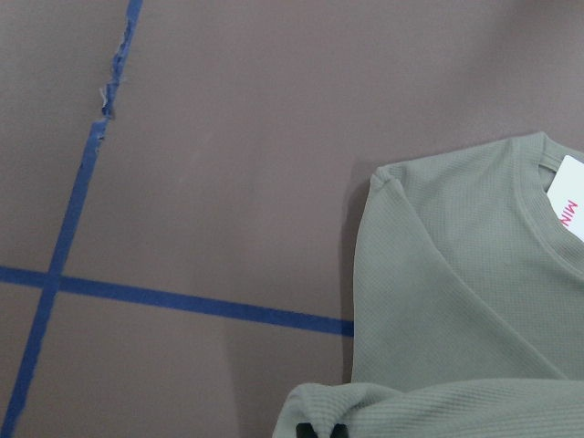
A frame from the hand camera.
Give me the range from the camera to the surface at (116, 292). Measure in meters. around 0.273m
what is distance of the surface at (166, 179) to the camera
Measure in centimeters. around 29.4cm
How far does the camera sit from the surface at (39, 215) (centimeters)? around 28.2cm
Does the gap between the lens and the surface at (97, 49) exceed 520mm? no
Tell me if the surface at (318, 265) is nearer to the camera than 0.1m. no
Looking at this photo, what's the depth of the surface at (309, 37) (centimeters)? around 33.1cm
